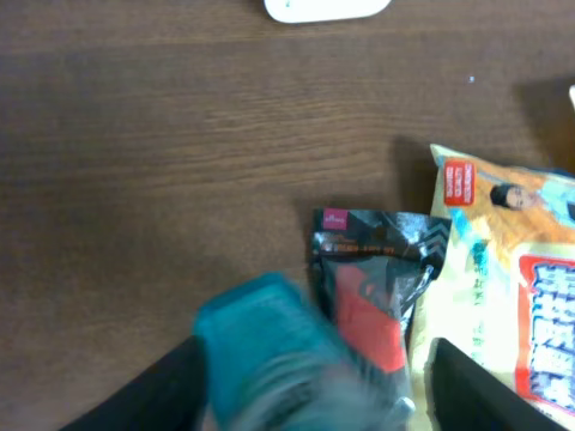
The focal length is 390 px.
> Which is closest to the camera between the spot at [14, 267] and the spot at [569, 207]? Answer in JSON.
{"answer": "spot at [569, 207]"}
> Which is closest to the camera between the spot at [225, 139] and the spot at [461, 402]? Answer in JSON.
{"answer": "spot at [461, 402]"}
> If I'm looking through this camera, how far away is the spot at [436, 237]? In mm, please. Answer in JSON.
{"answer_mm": 222}
